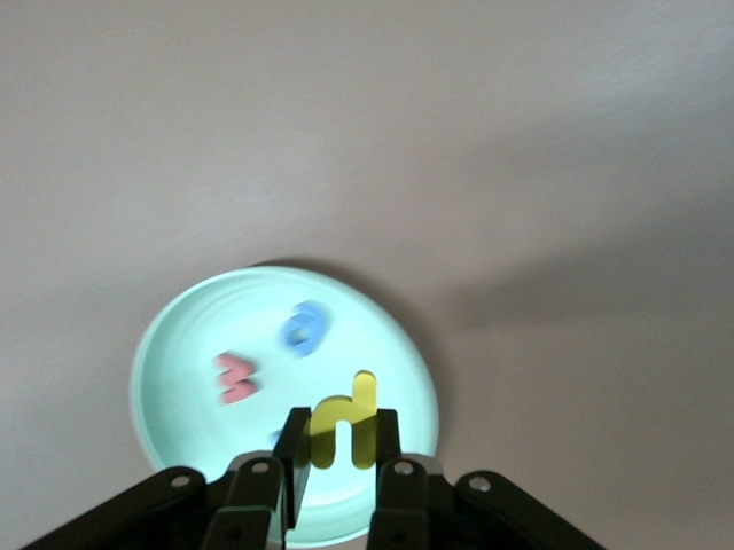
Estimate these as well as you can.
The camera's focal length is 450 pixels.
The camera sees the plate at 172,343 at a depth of 12 inches.
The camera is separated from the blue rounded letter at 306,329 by 11 inches.
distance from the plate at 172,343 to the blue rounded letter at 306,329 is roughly 4 inches
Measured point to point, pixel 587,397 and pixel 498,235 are 5 inches apart.
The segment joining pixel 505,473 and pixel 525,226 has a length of 7 inches.
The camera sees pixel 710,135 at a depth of 9 inches.
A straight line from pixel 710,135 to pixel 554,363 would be 6 inches long.
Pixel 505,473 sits 12 inches from the camera.
